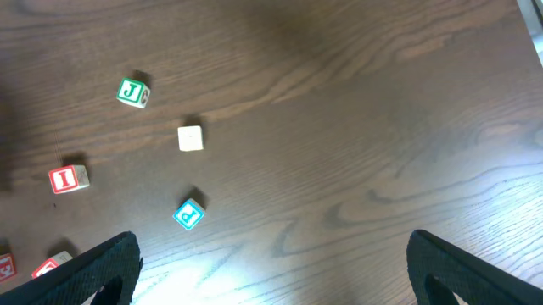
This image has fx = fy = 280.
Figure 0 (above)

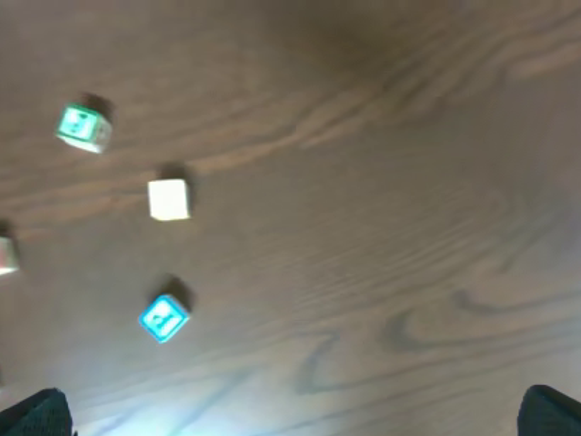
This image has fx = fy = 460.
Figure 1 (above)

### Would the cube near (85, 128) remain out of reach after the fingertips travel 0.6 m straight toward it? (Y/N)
N

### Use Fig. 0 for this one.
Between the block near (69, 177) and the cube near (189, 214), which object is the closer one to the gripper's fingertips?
cube

